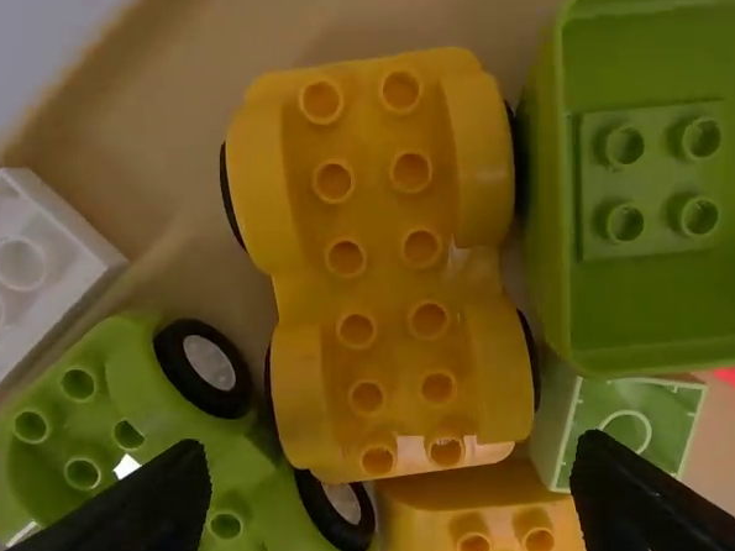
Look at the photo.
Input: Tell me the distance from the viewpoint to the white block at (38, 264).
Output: 12.1 cm.
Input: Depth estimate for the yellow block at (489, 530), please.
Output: 12.2 cm.
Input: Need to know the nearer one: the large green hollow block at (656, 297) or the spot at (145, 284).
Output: The large green hollow block at (656, 297).
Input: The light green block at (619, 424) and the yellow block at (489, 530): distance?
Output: 4.3 cm.
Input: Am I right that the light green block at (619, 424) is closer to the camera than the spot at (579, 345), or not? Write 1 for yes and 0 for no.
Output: 0
